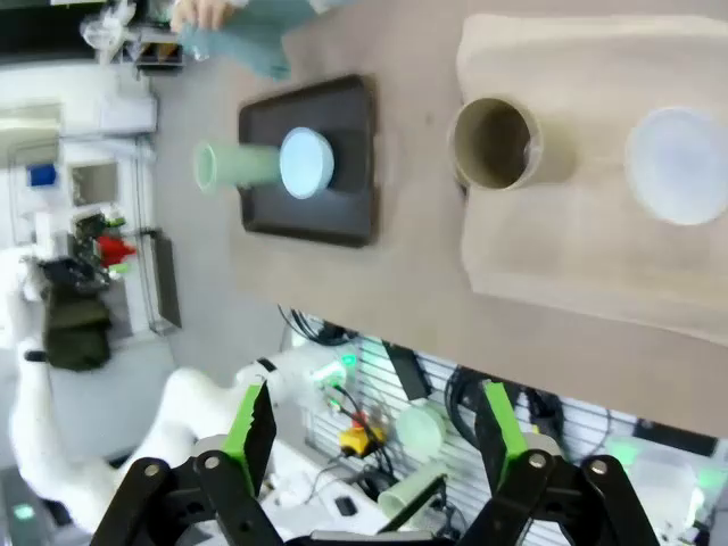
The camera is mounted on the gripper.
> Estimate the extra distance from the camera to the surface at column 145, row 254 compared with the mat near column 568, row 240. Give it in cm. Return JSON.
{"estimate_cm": 340.8}
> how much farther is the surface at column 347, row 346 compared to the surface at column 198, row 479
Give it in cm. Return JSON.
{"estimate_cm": 88.1}
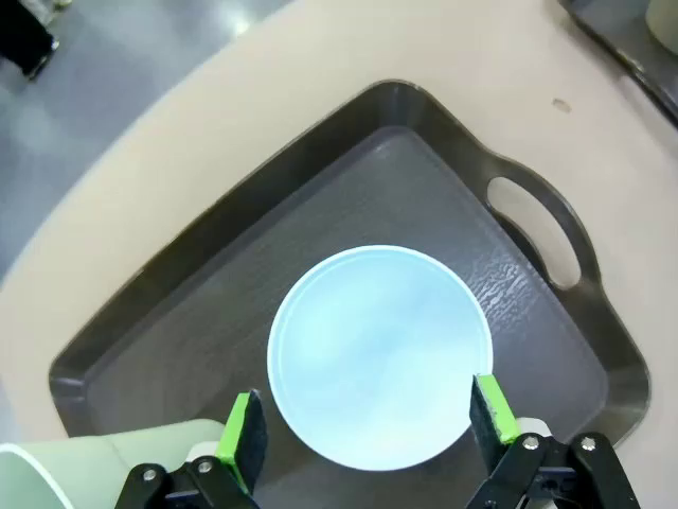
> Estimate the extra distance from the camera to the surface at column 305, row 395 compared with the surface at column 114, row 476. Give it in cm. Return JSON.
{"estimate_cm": 6.6}
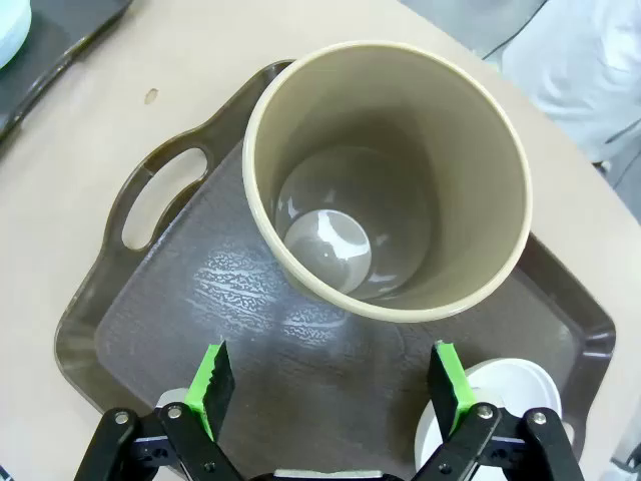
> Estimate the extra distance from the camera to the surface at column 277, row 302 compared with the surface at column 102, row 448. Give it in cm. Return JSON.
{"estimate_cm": 17.2}
